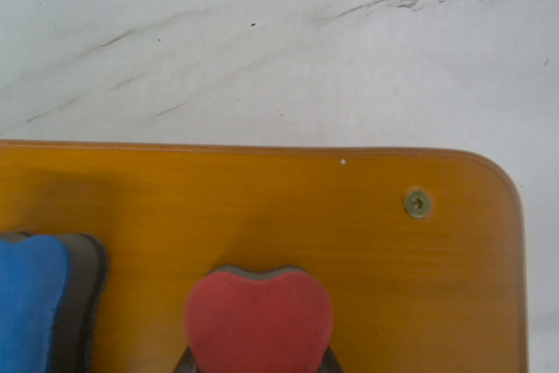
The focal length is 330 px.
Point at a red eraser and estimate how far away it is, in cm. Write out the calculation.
Location: (258, 325)
Edge pixels: (198, 366), (319, 366)
Size in pixels = 319 - 198 = 121 px
True size ≈ 2.9 cm
Depth = focal length × true size / size in pixels = 330 × 2.9 / 121 = 7.9 cm
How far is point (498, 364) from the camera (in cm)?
9.6
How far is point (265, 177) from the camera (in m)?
0.106
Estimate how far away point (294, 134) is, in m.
0.253
